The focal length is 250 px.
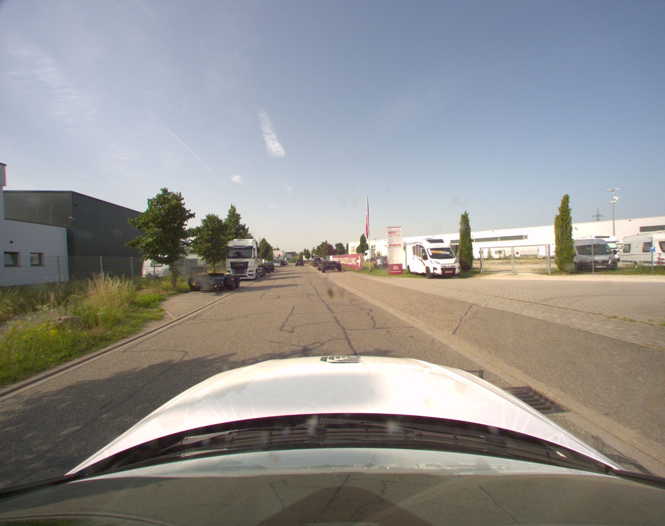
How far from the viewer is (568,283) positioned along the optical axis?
1121 centimetres

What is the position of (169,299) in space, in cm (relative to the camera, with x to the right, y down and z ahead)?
(-781, 177, 1163)

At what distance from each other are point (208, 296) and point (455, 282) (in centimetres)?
1299

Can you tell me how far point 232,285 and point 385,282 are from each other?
9.35 meters

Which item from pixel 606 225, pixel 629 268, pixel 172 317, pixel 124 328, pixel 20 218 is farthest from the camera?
pixel 606 225

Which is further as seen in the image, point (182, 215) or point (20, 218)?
point (20, 218)

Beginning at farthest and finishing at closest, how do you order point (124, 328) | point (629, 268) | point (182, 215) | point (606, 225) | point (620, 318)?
1. point (606, 225)
2. point (629, 268)
3. point (182, 215)
4. point (124, 328)
5. point (620, 318)

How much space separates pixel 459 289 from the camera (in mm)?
10682

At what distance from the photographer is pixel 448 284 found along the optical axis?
41.8 feet

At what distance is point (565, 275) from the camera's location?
15.4 m

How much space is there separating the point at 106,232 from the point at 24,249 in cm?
813

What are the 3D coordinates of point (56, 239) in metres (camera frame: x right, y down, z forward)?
(-25.09, -1.97, 22.27)

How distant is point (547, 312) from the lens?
19.9 feet

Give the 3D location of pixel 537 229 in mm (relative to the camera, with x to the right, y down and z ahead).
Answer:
(53456, -8442, 66472)

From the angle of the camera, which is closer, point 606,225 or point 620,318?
point 620,318

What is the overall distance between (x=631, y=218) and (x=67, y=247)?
98.3 meters

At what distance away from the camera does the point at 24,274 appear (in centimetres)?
1949

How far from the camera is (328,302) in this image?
936 cm

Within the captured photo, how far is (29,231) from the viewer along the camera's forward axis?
20022 mm

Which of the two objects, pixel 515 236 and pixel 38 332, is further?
pixel 515 236

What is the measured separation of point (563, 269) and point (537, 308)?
14490 millimetres

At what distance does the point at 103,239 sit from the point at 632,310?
127 feet

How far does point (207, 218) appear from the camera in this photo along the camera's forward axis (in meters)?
21.3
